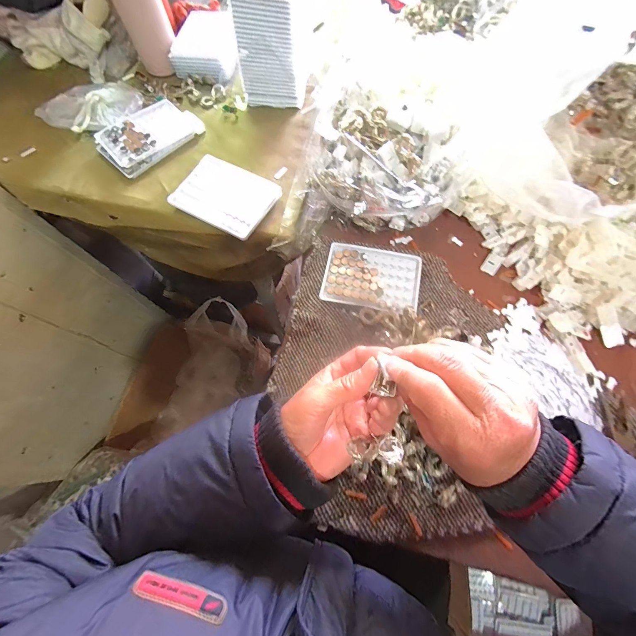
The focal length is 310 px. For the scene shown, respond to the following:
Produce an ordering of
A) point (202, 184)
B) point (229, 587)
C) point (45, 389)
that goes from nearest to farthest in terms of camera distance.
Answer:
point (229, 587)
point (202, 184)
point (45, 389)

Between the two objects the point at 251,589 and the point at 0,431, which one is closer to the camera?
the point at 251,589

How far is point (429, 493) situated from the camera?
0.330 meters

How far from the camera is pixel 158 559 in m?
0.198

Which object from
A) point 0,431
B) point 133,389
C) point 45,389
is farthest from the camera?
point 133,389

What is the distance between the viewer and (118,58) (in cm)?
58.4

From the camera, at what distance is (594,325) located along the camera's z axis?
402 mm

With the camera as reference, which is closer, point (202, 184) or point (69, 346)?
point (202, 184)

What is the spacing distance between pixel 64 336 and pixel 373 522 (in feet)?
2.166

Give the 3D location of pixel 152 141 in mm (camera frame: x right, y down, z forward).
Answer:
(-258, -276, 478)

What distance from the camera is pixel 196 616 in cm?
16.2

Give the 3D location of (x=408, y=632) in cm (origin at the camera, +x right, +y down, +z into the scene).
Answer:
(5.6, 19.5, 18.9)

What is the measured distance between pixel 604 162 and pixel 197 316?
2.861 ft

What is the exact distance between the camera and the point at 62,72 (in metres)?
0.612

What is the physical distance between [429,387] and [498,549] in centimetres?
28.1

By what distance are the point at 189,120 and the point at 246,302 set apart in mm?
529

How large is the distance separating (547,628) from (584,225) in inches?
37.43

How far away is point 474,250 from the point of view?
453 mm

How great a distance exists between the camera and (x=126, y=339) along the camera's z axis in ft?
2.560

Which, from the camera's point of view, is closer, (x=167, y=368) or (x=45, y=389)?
(x=45, y=389)

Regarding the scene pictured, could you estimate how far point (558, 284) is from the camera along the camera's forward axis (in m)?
0.397

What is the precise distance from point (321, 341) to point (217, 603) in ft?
0.877

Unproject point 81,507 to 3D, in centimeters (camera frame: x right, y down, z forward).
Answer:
(-20.5, 16.4, 26.6)
